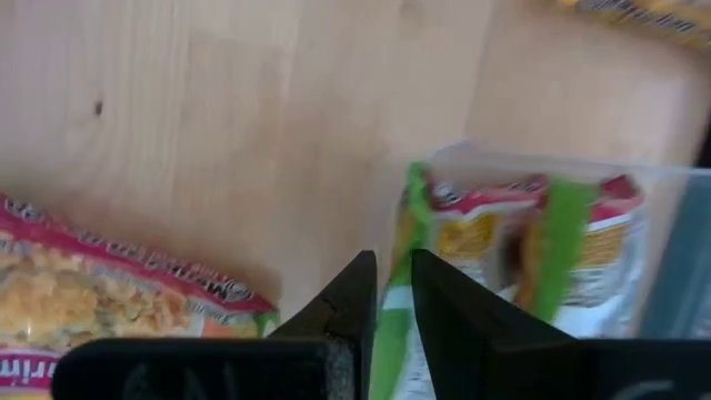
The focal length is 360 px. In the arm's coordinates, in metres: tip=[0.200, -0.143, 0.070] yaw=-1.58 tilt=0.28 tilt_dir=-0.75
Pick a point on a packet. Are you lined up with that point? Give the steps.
Packet: pixel (92, 288)
Where the gripper would land: (346, 214)
Gap right in the picture ≈ -0.108 m
Gap up in the picture ≈ -0.021 m
Picture right, in the arm's axes = (cos(yaw), sin(yaw)) = (cos(-1.58), sin(-1.58)) = (-0.009, -1.000)
Picture up, in the arm's axes = (-sin(yaw), cos(yaw)) = (1.000, -0.009)
Move = gap right × picture right + gap up × picture up = -0.108 × (-0.009, -1.000) + (-0.021) × (1.000, -0.009) = (-0.020, 0.108) m
Goal = tip + move = (0.200, -0.143) + (-0.020, 0.108) = (0.180, -0.035) m
Distance to move = √((-0.020)² + 0.108²) = 0.110 m
Lined up (within 0.02 m)? 0.110 ≥ 0.02, so no
